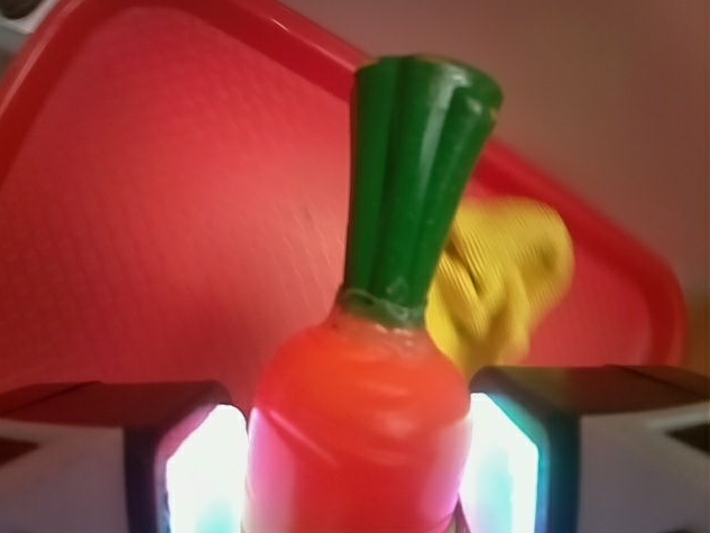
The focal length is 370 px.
Input: Where along the depth axis is pixel [555, 181], counting from the camera? Use cm.
Output: The scene depth at pixel [555, 181] is 22 cm.
Input: How far does the camera sit from pixel [499, 39]? Use cm.
Output: From the viewpoint of this photo, pixel [499, 39] is 20 cm away.
Input: At what distance from the camera does the tray seen at [143, 198] appear? Use cm.
Output: The tray seen at [143, 198] lies at roughly 16 cm from the camera.
Input: What distance is pixel [621, 85] from the camera at? Use cm.
Output: In camera coordinates, pixel [621, 85] has a depth of 23 cm.
Input: distance between pixel [386, 40] and the tray seen at [143, 198]? Use cm.
Output: From pixel [386, 40] to the tray seen at [143, 198] it is 14 cm.
Input: If I'm looking through this camera, how far away is pixel [108, 259]? Use cm.
Output: The estimated depth of pixel [108, 259] from the camera is 16 cm.
Input: In three-dimensional space, how far apart are pixel [108, 259] and pixel [621, 85]? Use cm.
Output: The vector from pixel [108, 259] to pixel [621, 85] has a length of 32 cm.
Input: Tell me how far into the scene pixel [177, 246] sits, measured from the camera. Use cm.
Output: Looking through the camera, pixel [177, 246] is about 17 cm away.
